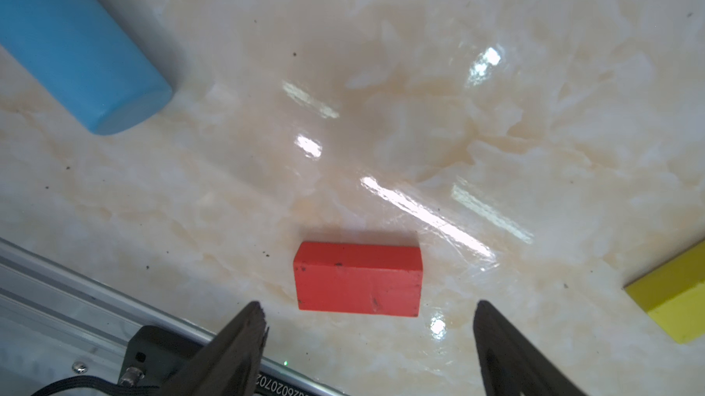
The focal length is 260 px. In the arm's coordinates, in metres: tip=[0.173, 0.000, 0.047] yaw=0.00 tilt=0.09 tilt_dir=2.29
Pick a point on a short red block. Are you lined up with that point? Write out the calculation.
Short red block: at (351, 278)
Where the gripper would land: (374, 260)
Gap right in the picture ≈ -0.011 m
Gap up in the picture ≈ -0.009 m
Picture right, in the arm's axes = (cos(yaw), sin(yaw)) = (cos(0.00), sin(0.00)) = (1.000, 0.000)
Picture up, in the arm's axes = (-sin(yaw), cos(yaw)) = (0.000, 1.000)
Move = gap right × picture right + gap up × picture up = -0.011 × (1.000, 0.000) + (-0.009) × (0.000, 1.000) = (-0.011, -0.009) m
New position = tip + move = (0.173, 0.000) + (-0.011, -0.009) = (0.162, -0.009) m
Distance to move = √((-0.011)² + (-0.009)²) = 0.014 m
Lined up (within 0.02 m)? 0.014 < 0.02, so yes
